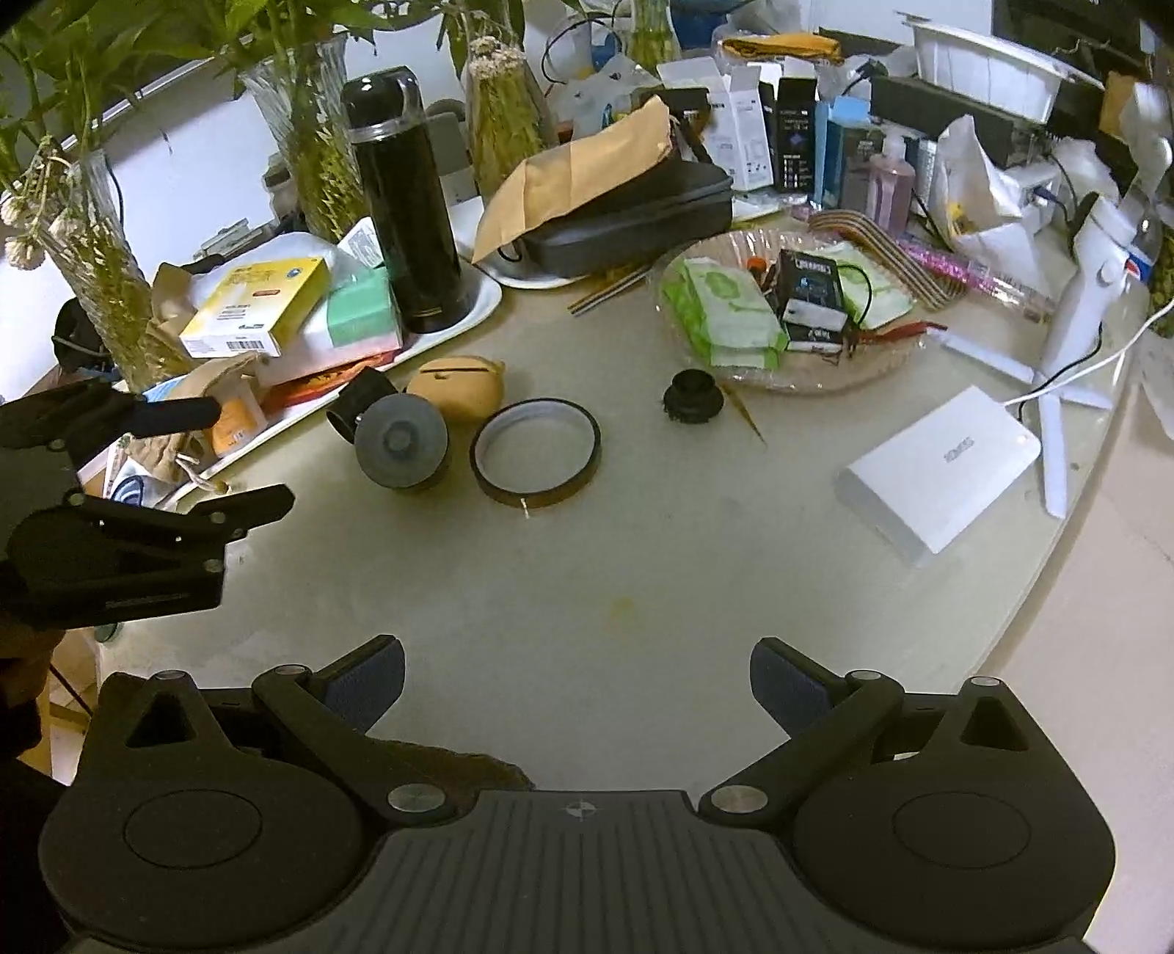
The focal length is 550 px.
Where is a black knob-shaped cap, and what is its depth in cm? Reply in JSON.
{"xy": [695, 398], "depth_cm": 35.2}
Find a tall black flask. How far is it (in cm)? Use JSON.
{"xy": [385, 111], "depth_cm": 30.5}
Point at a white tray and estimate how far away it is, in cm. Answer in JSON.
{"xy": [486, 303], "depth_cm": 46.5}
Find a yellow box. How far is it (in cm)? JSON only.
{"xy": [263, 303], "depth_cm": 37.1}
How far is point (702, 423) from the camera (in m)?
0.36
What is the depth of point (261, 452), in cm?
40.0
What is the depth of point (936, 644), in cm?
24.5
